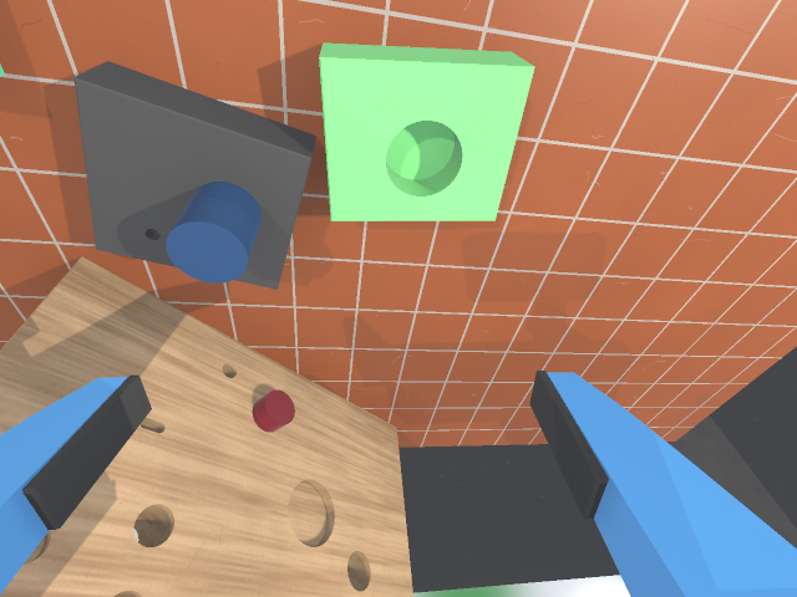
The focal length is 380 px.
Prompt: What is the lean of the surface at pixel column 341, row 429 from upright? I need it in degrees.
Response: 0 degrees

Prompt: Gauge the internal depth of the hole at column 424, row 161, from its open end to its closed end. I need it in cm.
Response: 1.3 cm

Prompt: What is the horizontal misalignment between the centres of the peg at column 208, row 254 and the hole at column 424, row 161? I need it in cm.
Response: 6.9 cm

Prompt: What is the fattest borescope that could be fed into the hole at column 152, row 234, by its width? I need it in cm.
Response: 0.5 cm

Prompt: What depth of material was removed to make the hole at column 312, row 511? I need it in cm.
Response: 0.6 cm

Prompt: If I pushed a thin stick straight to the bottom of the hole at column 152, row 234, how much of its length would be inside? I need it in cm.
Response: 0.3 cm

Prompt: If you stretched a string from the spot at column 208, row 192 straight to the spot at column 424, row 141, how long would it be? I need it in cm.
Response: 7.3 cm

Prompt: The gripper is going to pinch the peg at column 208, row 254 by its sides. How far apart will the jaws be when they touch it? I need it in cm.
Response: 2.2 cm

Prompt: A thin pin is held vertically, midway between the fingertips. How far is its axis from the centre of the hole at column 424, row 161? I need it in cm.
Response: 3.3 cm

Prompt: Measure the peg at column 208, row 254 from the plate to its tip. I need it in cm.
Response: 2.5 cm

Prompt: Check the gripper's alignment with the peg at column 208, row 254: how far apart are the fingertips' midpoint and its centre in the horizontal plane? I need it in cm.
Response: 4.0 cm

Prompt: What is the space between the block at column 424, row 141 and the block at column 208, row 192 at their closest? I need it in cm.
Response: 0.5 cm

